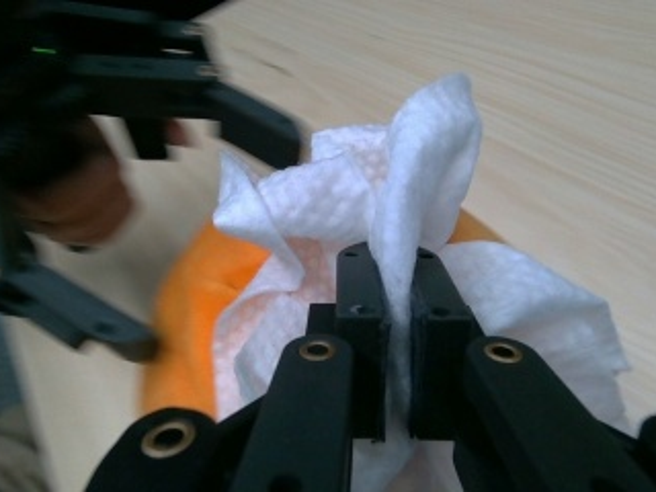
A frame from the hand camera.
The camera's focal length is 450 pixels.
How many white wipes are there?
There is one white wipe.
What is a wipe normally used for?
Cleaning or drying things.
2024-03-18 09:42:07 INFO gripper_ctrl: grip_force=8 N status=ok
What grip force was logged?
8 N
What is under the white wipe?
A soft-looking orange object is under the white wipe.
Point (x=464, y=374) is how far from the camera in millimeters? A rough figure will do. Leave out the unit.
68
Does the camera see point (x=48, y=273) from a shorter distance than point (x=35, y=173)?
yes
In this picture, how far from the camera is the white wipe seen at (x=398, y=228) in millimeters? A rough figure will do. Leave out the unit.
91
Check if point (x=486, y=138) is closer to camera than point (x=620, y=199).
no
